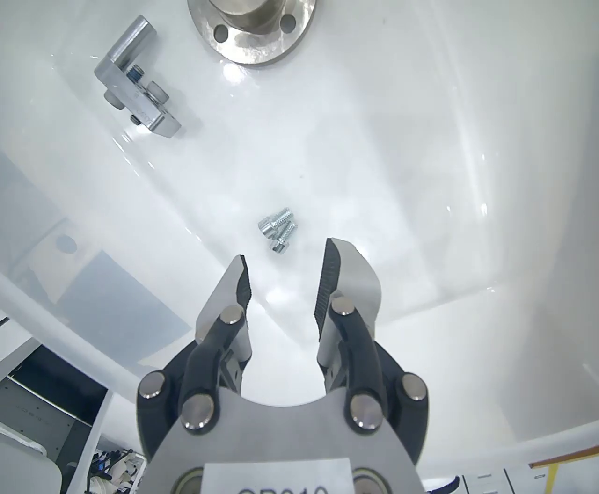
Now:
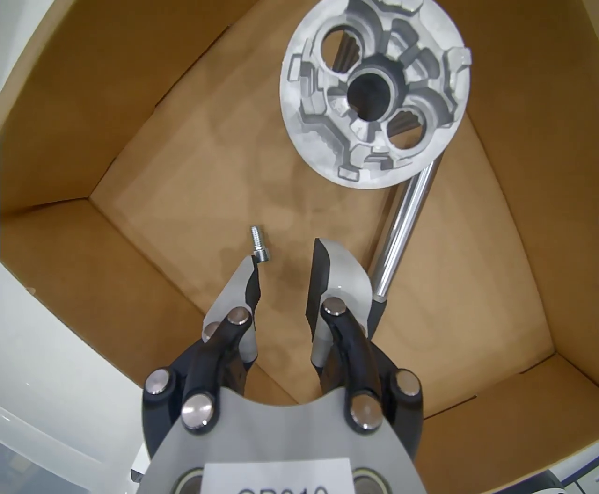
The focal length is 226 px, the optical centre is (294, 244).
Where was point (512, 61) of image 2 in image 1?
out of view
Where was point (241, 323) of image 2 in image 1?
on the gripper
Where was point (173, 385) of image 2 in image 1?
on the gripper
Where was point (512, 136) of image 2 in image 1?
out of view
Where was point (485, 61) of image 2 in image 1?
out of view
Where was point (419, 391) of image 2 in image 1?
on the gripper
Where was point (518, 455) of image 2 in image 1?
out of view
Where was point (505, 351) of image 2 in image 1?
out of view
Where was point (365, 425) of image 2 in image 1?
on the gripper
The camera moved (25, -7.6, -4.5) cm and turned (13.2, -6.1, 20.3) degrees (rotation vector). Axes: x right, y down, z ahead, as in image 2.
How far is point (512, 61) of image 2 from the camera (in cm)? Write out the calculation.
Same point in image 1: out of view, so can't triangulate
Depth by eye ≈ 7.0 cm
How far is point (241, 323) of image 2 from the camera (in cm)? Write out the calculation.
Same point in image 1: it moves with the camera, so can't triangulate
Depth by eye ≈ 8.2 cm
